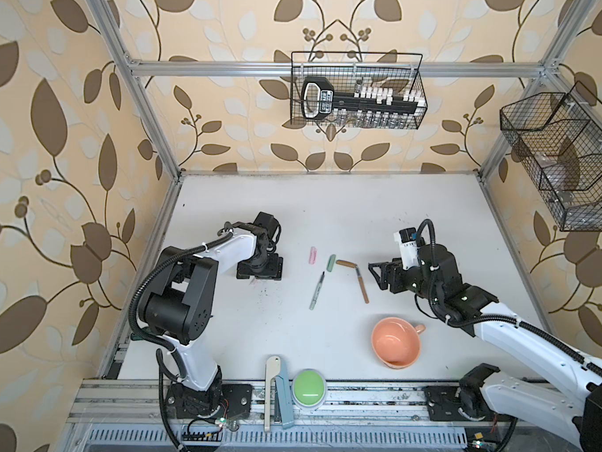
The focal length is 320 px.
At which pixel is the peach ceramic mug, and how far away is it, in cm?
(395, 341), 83.5 cm
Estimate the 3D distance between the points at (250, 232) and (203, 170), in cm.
67.5
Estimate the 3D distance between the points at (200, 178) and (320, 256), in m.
0.56
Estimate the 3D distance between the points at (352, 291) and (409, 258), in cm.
25.3
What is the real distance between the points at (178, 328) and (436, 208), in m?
0.89
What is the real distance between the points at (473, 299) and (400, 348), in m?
0.31
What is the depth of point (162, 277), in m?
0.50
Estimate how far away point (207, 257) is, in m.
0.53
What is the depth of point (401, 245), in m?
0.74
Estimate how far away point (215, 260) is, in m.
0.54
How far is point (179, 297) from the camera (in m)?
0.51
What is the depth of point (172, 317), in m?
0.49
